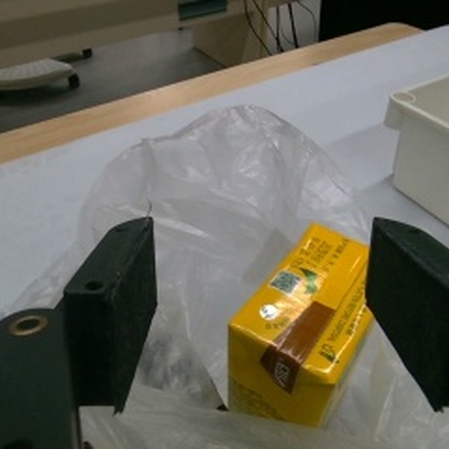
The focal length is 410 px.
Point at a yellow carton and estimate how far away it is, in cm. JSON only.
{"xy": [300, 324], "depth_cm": 13.9}
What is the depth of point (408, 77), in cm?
51.6
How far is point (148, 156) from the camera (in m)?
0.228
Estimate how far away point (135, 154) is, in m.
0.229
